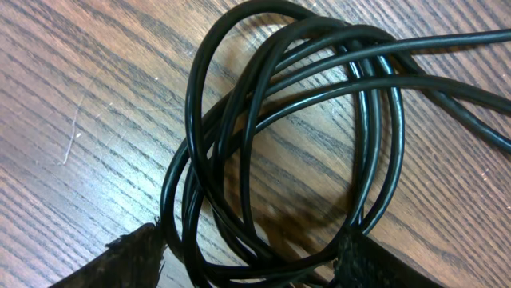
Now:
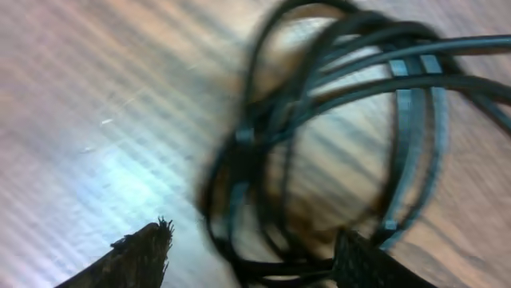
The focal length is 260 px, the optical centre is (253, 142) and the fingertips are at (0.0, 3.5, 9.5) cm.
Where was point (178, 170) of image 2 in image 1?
[152, 179]
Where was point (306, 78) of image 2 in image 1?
[256, 87]
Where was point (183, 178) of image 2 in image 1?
[156, 186]
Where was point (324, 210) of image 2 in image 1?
[294, 213]
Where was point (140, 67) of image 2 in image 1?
[107, 82]
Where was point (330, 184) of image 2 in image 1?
[297, 187]
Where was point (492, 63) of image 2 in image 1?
[450, 61]
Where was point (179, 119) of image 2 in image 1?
[149, 129]
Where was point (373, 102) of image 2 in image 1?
[334, 103]
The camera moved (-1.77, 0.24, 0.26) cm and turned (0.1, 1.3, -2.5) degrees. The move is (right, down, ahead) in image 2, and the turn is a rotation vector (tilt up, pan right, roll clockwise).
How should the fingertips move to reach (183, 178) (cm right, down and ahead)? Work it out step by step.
Match in image 1: (156, 186)
Lens distortion: small
Corrected for the turn = (156, 186) rotated by (-0.1, -1.3, 2.5) degrees = (147, 182)
Shift in x = 147 − 183 = -36 px
Pixels from centre = 147 − 253 = -106 px
Depth = (focal length × move right − pixels from centre × move ahead) / shift = (260 × (-1.77) − (-106) × 0.26) / (-36) = (-460.2 − (-27.56)) / (-36) = -432.64 / (-36) = 12.0 cm
Right of the camera = (x − centre x) × depth / focal length = (183 − 253) × 12.0 / 260 = -3.2 cm
Down from the camera = (y − centre y) × depth / focal length = (178 − 142) × 12.0 / 260 = 1.7 cm
From the fingertips = (right, down, depth) − fingertips = (-3.2, 1.7, 12.0) − (0.0, 3.5, 9.5) = (-3.2, -1.8, 2.5) cm
If I closed now, would that point be between the fingertips? no
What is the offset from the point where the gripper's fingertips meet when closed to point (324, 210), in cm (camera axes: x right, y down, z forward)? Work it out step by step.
Match in image 1: (294, 213)
Lens distortion: small
Corrected for the turn = (294, 213) rotated by (-0.1, -1.3, 2.5) degrees = (285, 215)
Shift in x = 285 − 324 = -39 px
Pixels from centre = 285 − 253 = 32 px
Depth = (focal length × move right − pixels from centre × move ahead) / shift = (260 × (-1.77) − 32 × 0.26) / (-39) = (-460.2 − 8.32) / (-39) = -468.52 / (-39) = 12.0 cm
Right of the camera = (x − centre x) × depth / focal length = (324 − 253) × 12.0 / 260 = 3.3 cm
Down from the camera = (y − centre y) × depth / focal length = (210 − 142) × 12.0 / 260 = 3.1 cm
From the fingertips = (right, down, depth) − fingertips = (3.3, 3.1, 12.0) − (0.0, 3.5, 9.5) = (3.3, -0.4, 2.5) cm
If I closed now, would that point be between the fingertips? no
